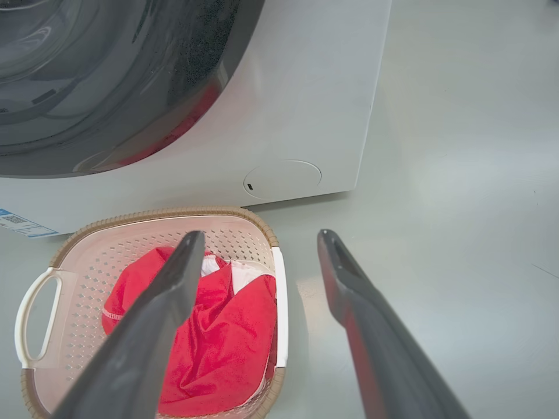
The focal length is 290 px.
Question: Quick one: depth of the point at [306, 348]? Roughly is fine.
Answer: 0.37m

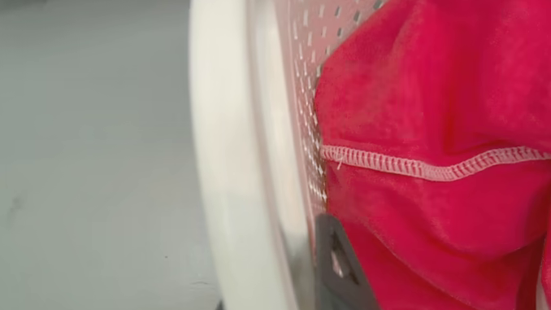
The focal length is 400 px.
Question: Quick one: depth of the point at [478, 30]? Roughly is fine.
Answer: 0.13m

